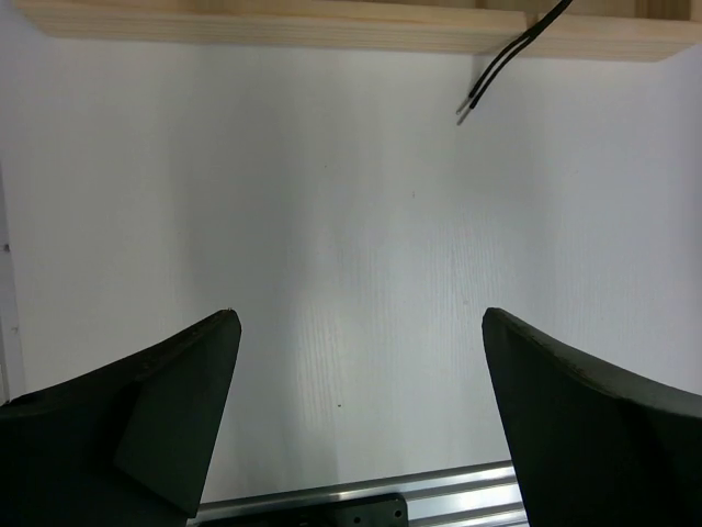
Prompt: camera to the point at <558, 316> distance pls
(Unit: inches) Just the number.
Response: 17.2

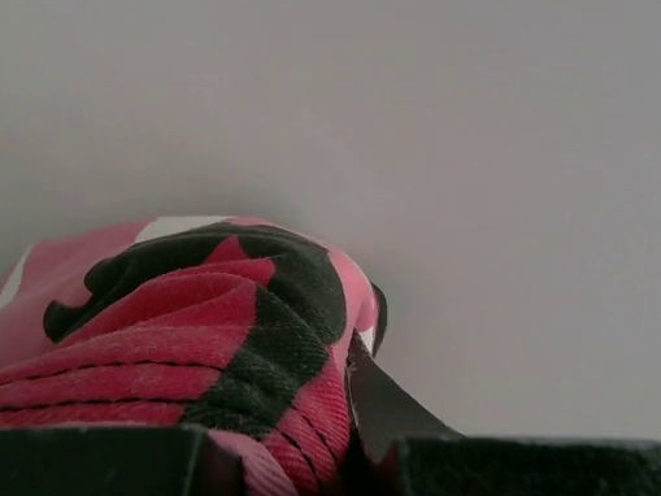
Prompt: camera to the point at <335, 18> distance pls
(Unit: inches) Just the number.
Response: 8.9

